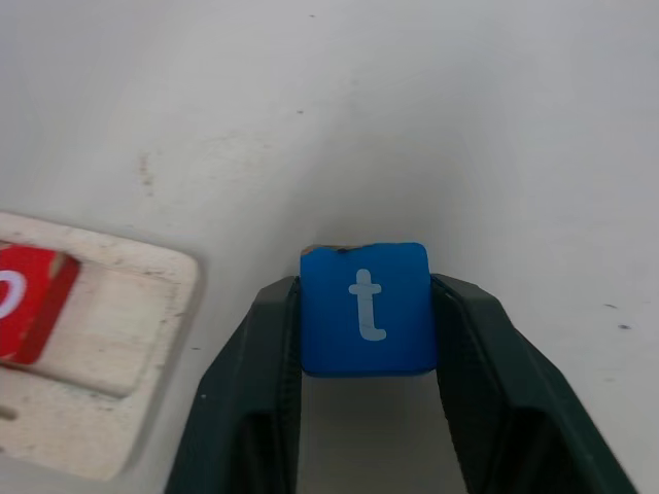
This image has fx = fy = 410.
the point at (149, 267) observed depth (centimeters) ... 12
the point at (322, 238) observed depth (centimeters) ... 12
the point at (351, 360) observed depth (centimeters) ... 9
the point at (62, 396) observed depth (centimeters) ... 10
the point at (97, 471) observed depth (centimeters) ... 9
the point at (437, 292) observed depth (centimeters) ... 9
